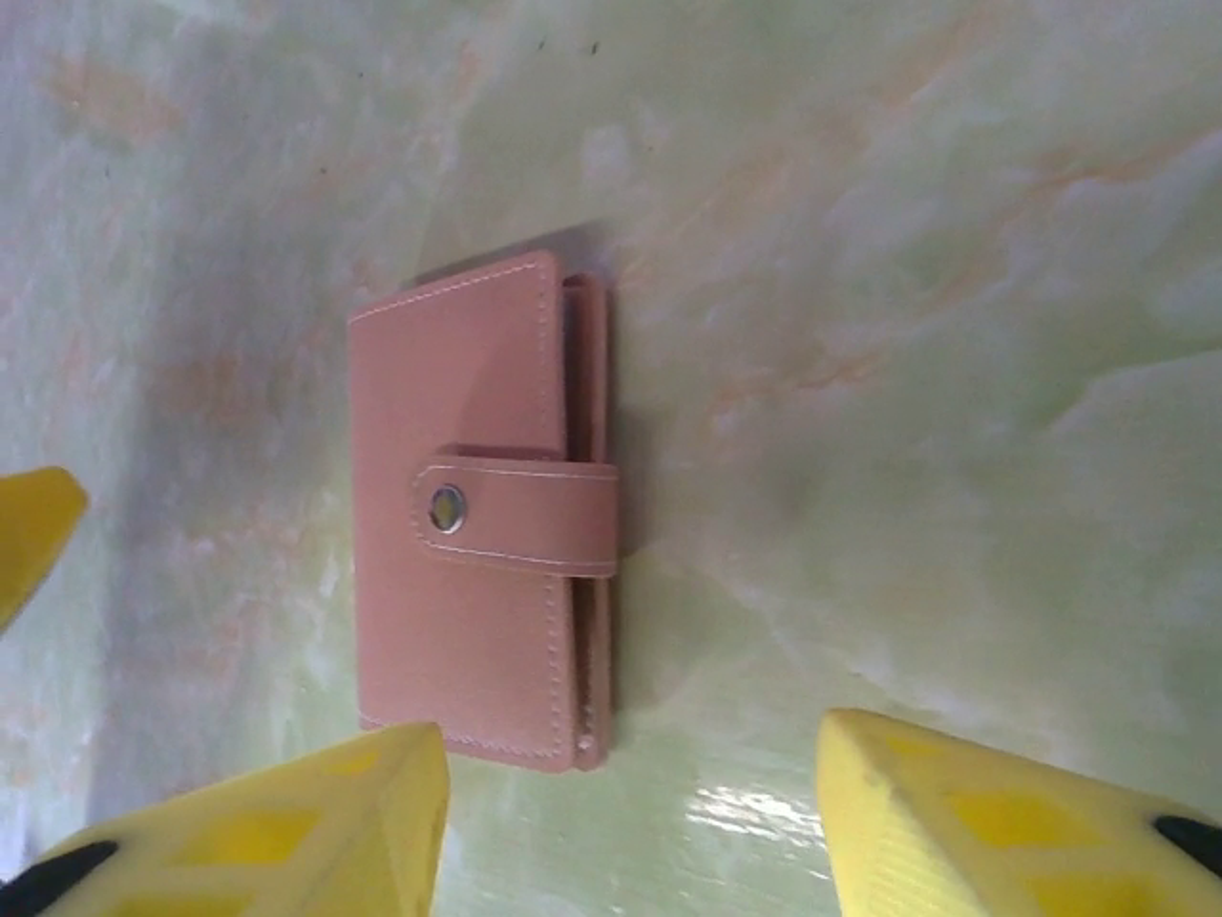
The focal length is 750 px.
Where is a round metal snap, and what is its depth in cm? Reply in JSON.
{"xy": [447, 507], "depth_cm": 15.6}
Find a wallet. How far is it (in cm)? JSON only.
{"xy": [485, 482], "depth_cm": 15.1}
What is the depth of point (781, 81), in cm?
13.6
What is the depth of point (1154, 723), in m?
0.10
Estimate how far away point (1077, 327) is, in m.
0.11
